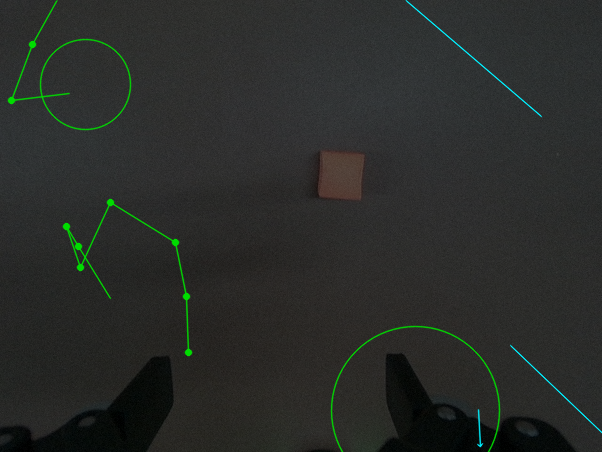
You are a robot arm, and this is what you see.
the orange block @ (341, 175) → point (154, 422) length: 427 mm
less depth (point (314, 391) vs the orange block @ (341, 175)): the orange block @ (341, 175)
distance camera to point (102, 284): 618 mm
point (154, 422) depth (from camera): 133 mm
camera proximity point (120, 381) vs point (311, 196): point (311, 196)
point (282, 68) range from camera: 524 mm
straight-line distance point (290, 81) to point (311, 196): 172 mm
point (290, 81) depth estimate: 528 mm
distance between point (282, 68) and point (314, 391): 547 mm
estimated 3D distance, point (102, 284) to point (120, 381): 194 mm
